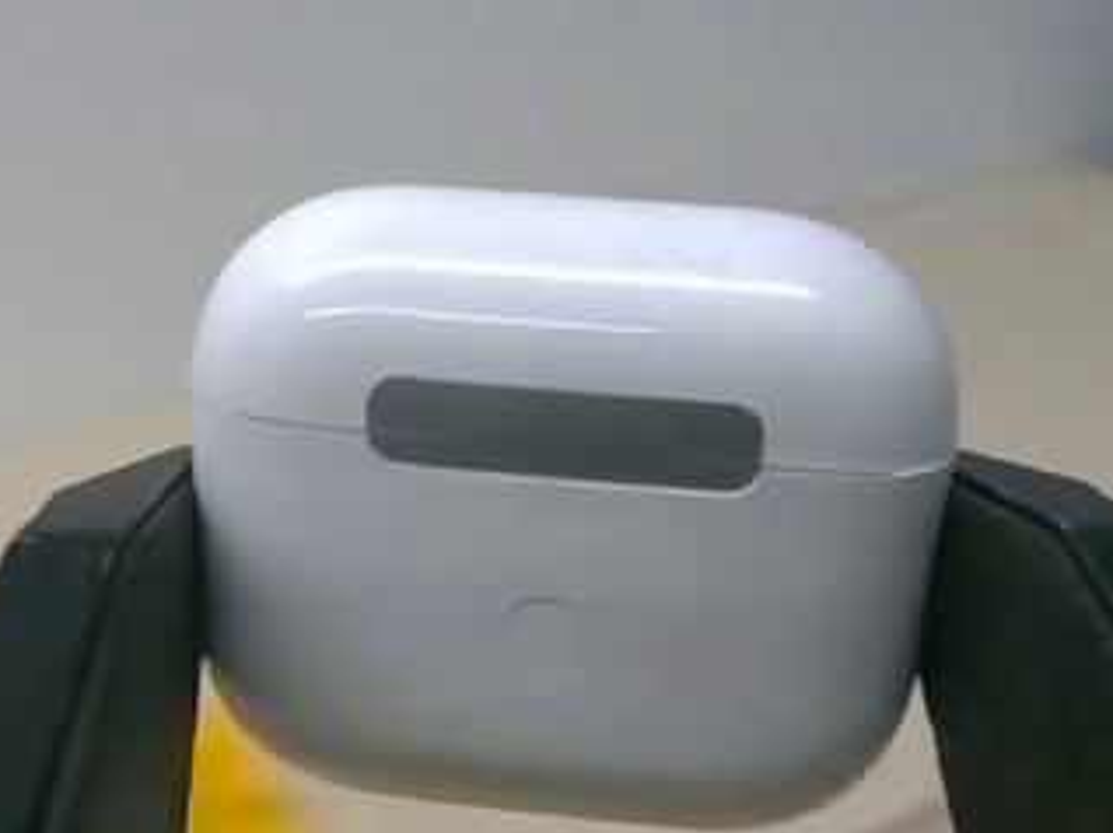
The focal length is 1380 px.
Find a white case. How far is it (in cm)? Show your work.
Pixel: (575, 477)
Endpoints: (199, 477), (932, 533)
Size in the image = sqrt((932 - 199)**2 + (533 - 477)**2) = 735 px
Actual size ~ 4.7 cm
Distance = focal length * actual size / size in the image = 1380 * 4.7 / 735 = 8.8 cm
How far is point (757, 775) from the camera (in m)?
0.09
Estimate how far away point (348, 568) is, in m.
0.09
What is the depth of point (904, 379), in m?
0.08
